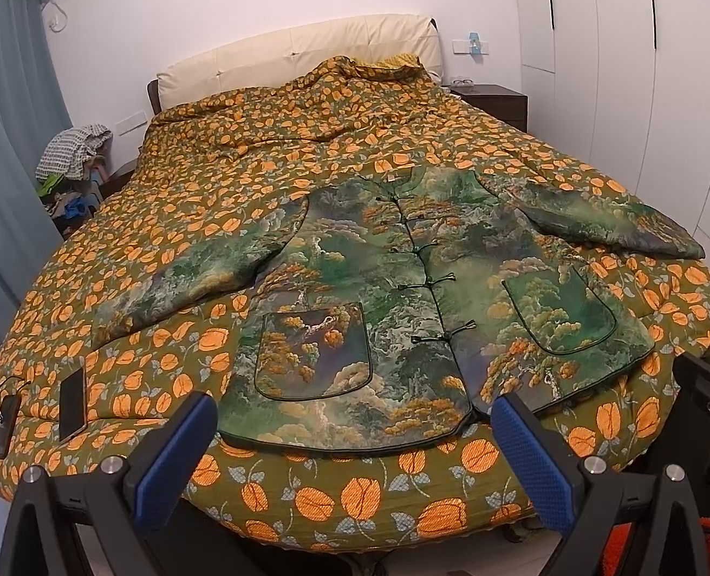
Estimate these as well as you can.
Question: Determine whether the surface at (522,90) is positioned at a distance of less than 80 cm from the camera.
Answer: Nope.

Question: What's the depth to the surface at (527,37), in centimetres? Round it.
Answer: Around 152 cm.

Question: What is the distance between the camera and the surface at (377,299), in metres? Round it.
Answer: Around 0.47 m.

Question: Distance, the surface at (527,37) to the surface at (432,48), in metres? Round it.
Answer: Around 0.75 m.

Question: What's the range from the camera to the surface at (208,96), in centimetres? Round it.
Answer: Around 153 cm.

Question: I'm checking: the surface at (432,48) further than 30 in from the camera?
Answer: Yep.

